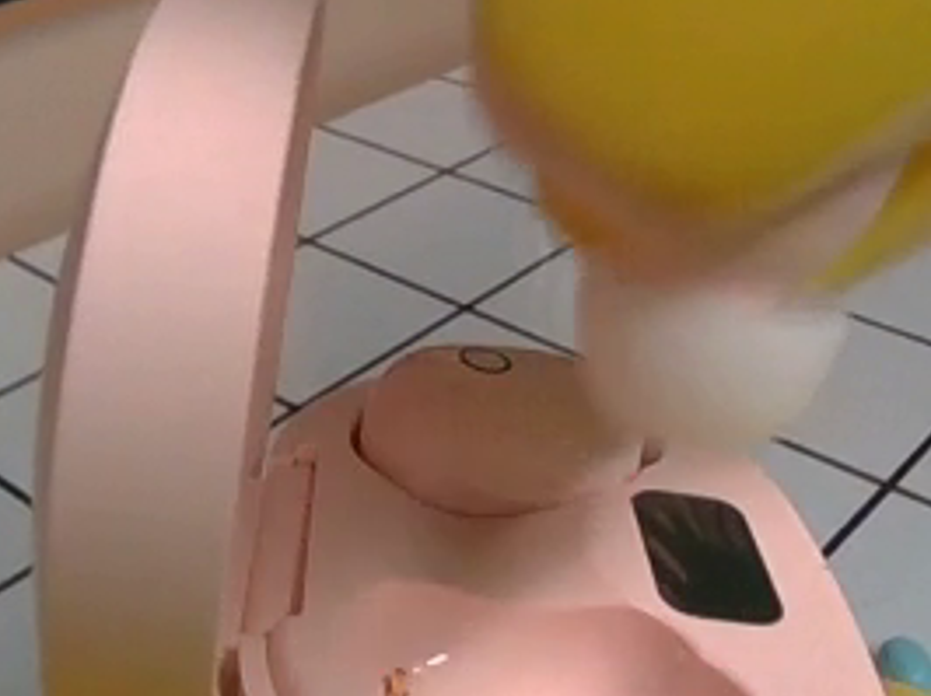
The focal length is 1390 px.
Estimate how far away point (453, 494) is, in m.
0.095
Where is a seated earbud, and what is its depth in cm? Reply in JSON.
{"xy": [484, 431], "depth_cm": 9.7}
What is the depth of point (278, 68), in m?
0.072
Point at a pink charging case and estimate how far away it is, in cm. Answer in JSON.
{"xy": [537, 662], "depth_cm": 8.5}
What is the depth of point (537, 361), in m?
0.103
